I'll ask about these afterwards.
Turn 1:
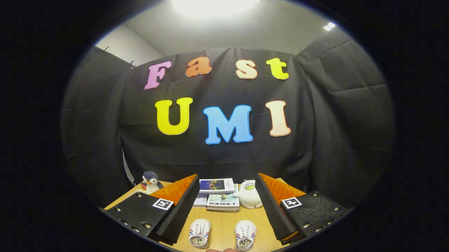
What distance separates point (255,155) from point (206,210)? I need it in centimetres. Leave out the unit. 55.2
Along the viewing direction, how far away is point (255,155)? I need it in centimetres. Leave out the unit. 82.7
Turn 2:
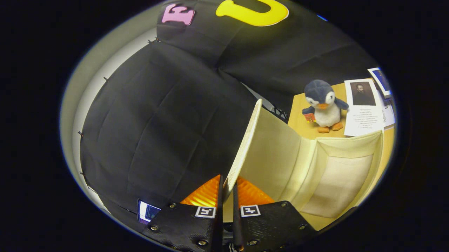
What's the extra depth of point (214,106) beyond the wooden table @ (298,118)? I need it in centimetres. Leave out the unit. 26.2
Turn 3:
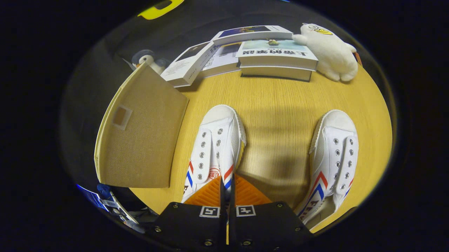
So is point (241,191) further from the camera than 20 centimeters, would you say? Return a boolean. False
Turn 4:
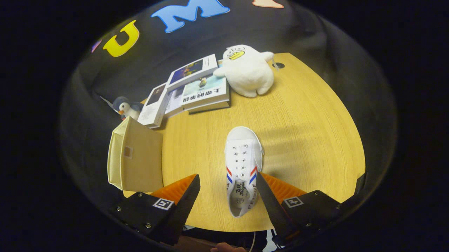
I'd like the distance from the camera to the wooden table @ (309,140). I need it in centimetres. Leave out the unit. 24.5
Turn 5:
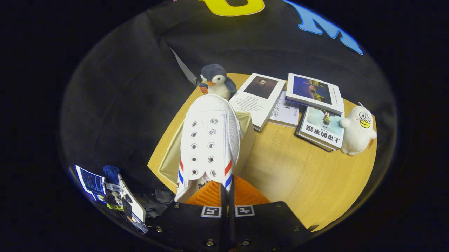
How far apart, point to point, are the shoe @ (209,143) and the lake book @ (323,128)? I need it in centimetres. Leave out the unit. 36.2
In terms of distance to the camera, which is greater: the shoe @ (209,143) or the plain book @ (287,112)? plain book
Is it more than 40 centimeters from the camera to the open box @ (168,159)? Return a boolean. False
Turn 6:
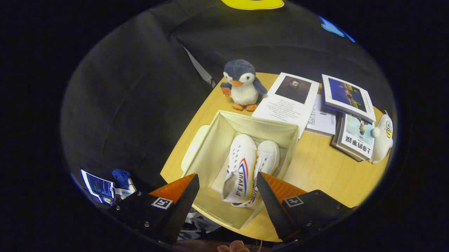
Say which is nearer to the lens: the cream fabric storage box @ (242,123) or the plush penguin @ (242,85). cream fabric storage box
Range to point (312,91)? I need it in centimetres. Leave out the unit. 30.5
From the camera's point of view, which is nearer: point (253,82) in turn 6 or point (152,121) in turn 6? point (253,82) in turn 6
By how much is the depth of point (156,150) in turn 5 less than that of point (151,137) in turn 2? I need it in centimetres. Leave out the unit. 10.4
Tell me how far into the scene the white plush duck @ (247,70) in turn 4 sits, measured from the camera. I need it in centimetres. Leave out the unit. 26.6
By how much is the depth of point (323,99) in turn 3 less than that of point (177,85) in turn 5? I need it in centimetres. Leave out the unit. 71.2
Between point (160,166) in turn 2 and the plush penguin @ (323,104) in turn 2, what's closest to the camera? plush penguin @ (323,104) in turn 2
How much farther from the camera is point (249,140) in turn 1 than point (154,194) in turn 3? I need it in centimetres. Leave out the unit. 60.6
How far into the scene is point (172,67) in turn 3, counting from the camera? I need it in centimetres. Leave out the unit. 29.9
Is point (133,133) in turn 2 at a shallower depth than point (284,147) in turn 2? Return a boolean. False
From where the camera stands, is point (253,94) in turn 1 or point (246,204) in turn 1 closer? point (246,204) in turn 1
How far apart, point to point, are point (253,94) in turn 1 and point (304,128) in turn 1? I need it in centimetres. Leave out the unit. 51.4
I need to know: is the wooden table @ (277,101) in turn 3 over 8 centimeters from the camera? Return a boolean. True
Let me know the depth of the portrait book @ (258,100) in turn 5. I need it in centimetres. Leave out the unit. 41.1
